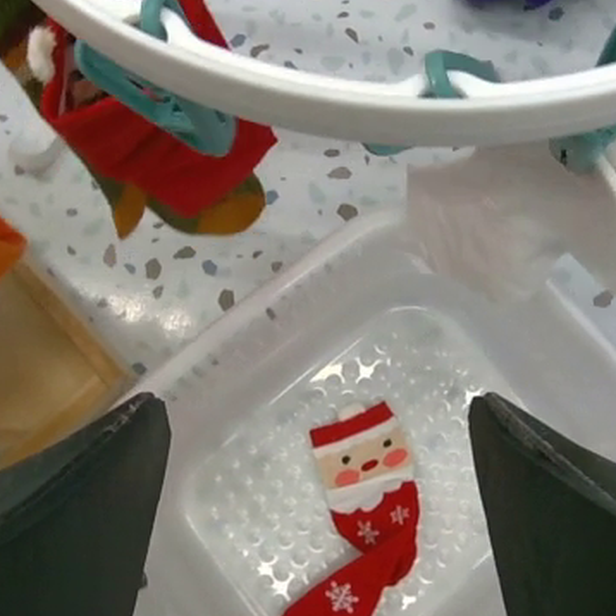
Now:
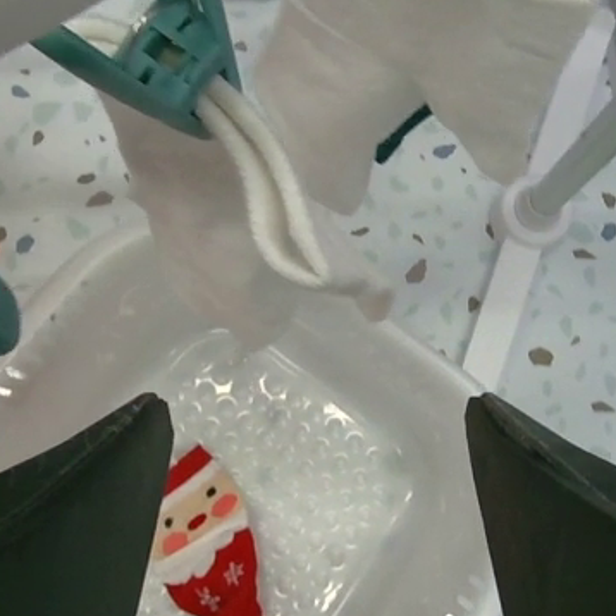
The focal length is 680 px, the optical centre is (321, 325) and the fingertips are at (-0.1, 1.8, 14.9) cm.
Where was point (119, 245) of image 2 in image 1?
[383, 223]
